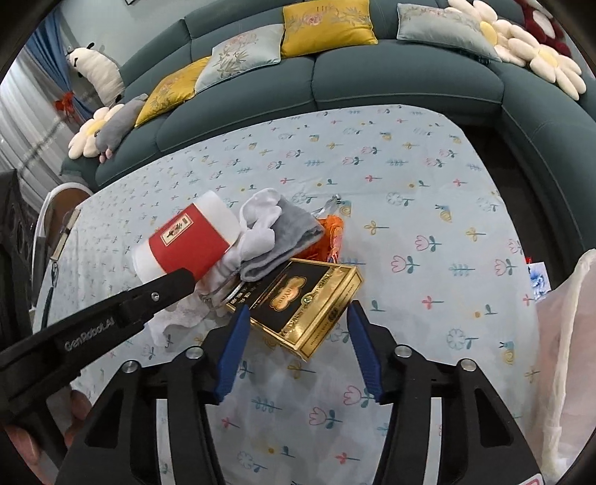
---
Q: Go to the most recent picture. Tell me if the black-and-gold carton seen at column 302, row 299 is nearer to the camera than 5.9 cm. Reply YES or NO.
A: NO
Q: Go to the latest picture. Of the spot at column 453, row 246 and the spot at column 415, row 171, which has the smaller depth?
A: spot at column 453, row 246
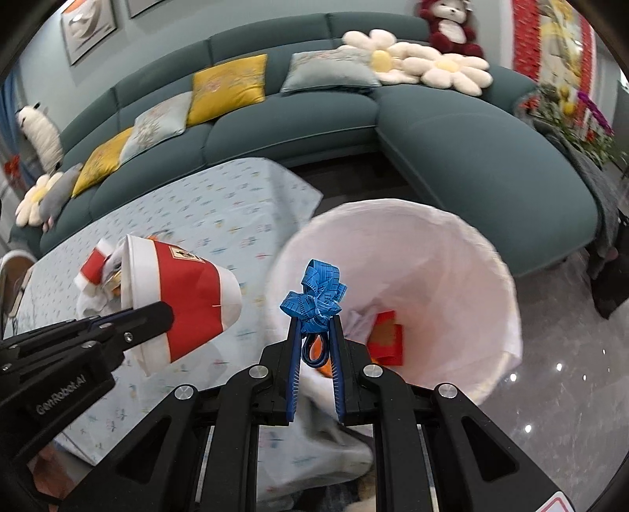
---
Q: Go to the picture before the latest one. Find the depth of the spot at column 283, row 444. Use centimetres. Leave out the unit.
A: 12.8
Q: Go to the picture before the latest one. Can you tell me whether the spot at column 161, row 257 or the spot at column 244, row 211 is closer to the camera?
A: spot at column 161, row 257
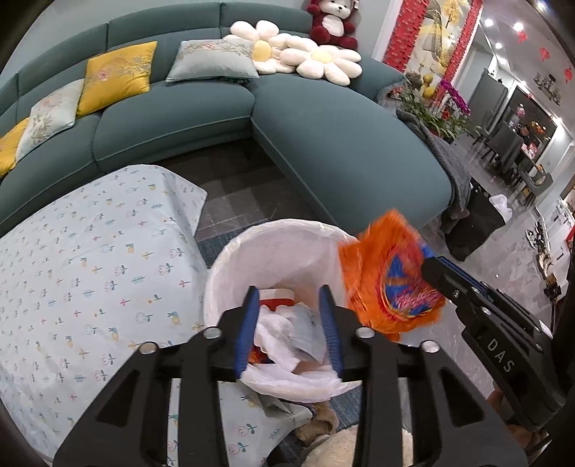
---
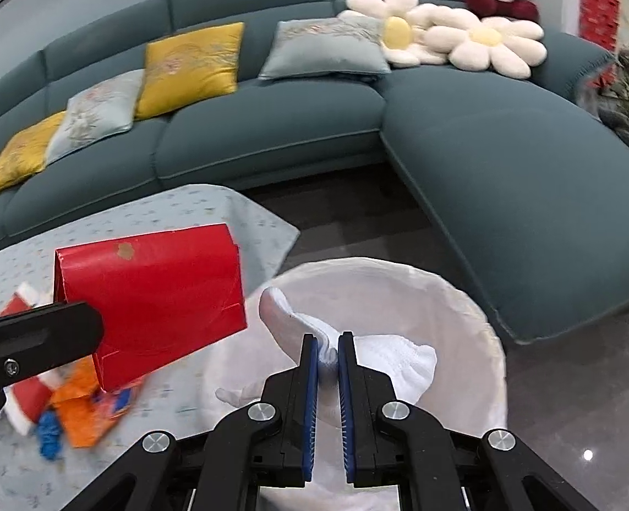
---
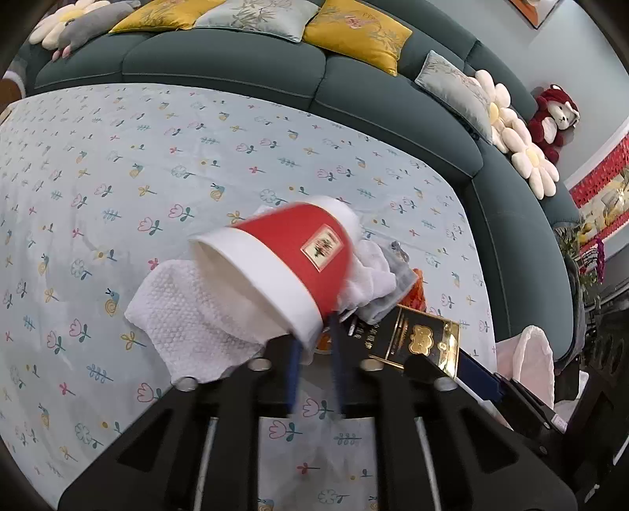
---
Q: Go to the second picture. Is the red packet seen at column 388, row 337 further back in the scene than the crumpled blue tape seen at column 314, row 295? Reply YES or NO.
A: YES
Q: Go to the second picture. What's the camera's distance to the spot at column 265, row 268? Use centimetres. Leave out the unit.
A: 27.8
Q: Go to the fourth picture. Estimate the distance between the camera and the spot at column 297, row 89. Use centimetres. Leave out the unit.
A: 97.1
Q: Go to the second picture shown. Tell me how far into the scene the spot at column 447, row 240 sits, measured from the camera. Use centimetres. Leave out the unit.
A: 27.1
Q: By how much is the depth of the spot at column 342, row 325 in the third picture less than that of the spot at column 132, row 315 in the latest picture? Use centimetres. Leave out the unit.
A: 4.7
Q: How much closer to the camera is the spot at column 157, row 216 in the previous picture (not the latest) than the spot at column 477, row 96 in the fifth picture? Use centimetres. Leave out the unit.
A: 20.7
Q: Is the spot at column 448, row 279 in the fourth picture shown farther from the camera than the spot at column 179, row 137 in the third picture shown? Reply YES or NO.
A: YES
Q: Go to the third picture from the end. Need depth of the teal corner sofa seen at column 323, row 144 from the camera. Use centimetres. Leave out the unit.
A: 61.1
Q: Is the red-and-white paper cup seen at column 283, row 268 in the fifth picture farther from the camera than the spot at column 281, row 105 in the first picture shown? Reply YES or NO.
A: NO
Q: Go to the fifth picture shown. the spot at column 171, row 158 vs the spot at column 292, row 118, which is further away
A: spot at column 292, row 118
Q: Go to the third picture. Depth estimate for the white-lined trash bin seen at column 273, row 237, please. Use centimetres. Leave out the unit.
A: 32.8
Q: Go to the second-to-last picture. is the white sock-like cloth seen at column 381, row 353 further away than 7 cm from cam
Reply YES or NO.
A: YES
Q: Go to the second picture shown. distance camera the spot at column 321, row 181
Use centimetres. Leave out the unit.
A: 112.4
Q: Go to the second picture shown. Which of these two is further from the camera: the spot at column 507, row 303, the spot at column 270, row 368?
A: spot at column 507, row 303
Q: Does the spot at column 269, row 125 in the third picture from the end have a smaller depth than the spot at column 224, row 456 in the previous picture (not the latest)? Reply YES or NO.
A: NO
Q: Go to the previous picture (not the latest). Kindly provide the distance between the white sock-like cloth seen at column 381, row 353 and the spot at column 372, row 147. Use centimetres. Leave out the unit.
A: 93.0
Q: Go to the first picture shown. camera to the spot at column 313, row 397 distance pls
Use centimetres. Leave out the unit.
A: 14.3
